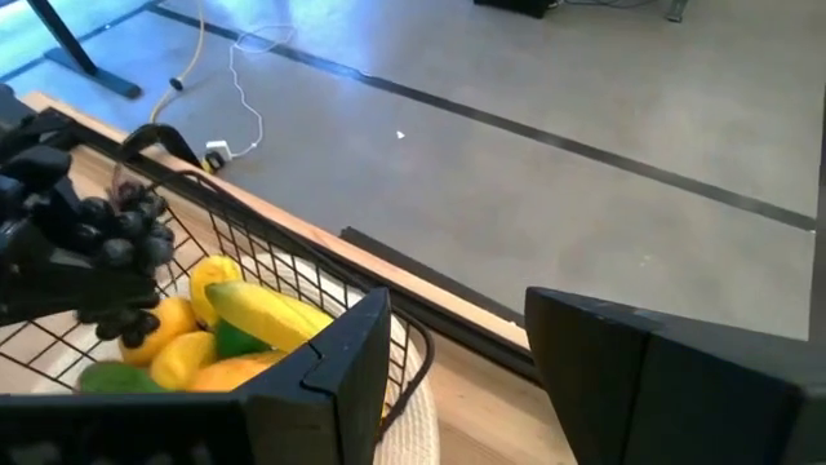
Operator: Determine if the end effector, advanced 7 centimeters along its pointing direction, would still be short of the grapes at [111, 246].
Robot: Yes.
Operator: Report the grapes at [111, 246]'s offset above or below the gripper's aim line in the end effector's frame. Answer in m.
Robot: 0.046 meters down.
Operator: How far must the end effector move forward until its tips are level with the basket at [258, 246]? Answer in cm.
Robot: About 33.3 centimeters.
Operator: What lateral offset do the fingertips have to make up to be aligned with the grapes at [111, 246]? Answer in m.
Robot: 0.212 meters left.
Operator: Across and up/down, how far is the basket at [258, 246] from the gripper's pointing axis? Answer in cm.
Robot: 19.2 centimeters left and 12.0 centimeters down.
